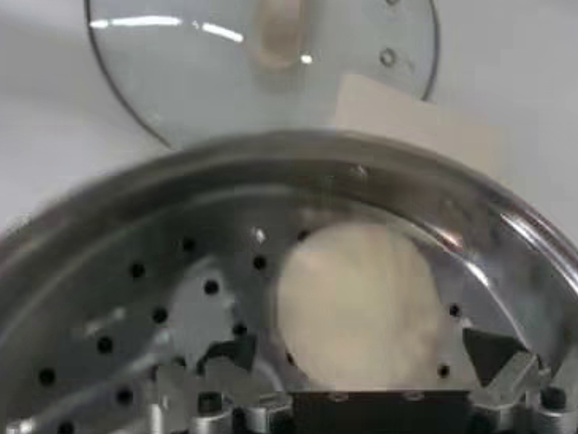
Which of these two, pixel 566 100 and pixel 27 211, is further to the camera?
pixel 566 100

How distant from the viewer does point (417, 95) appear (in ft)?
1.39

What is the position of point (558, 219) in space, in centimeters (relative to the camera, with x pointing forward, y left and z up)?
(42.2, -22.7, -0.2)

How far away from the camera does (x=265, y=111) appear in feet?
1.33

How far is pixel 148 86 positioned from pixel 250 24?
94 millimetres

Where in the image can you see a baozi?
(357, 306)

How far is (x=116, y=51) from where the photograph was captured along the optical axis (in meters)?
0.40

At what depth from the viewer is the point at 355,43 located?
0.43 metres

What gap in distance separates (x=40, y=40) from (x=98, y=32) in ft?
0.13

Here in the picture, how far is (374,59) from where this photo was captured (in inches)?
16.77

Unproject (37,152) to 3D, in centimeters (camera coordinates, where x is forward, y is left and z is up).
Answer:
(38.9, 17.6, 4.5)

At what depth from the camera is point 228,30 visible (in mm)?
415

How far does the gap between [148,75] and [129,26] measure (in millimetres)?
41

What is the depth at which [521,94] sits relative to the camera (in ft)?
1.43

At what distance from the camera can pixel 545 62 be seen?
1.452 feet

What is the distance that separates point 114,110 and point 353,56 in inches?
7.45
